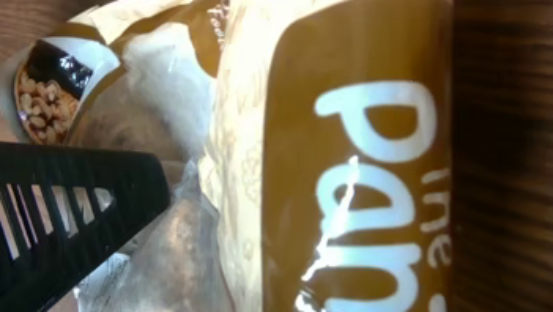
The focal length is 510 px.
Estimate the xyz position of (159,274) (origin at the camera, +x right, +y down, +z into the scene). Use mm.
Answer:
(-32, 32, 135)

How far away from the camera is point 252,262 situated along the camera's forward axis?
78 millimetres

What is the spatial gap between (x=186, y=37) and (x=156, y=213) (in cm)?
4.7

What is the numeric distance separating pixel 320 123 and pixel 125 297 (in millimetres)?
98

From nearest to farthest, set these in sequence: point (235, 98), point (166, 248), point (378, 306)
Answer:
point (378, 306), point (235, 98), point (166, 248)

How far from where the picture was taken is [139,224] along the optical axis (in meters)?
0.133

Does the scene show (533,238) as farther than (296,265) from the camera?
Yes

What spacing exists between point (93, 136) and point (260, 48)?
84 millimetres

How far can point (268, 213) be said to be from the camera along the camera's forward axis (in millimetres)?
72

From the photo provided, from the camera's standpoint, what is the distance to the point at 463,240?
104 millimetres

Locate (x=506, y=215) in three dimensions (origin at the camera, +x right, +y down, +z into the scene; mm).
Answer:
(42, 11, 96)

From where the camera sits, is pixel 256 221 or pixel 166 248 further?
pixel 166 248

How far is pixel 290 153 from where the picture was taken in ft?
0.226

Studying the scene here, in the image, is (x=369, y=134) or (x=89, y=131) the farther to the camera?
(x=89, y=131)

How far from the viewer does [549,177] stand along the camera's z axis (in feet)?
0.292

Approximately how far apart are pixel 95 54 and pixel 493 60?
0.104 meters

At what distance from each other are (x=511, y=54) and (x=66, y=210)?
10.5cm

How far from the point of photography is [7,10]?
27.6 cm

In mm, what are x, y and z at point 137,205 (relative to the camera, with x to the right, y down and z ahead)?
(-37, 13, 133)

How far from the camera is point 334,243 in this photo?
0.211ft

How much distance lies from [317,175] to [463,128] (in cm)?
4.5

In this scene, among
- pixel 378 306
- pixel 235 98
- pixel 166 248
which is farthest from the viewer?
pixel 166 248

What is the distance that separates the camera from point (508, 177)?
0.094 meters
